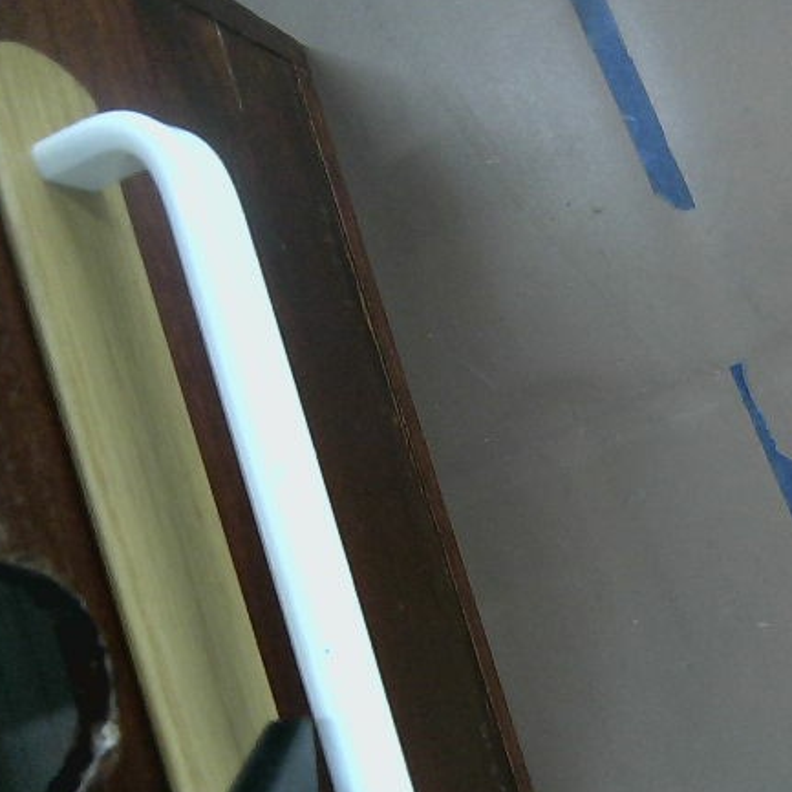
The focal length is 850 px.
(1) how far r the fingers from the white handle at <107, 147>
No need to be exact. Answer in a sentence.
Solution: The white handle at <107, 147> sits 13 centimetres from the gripper's fingertips.
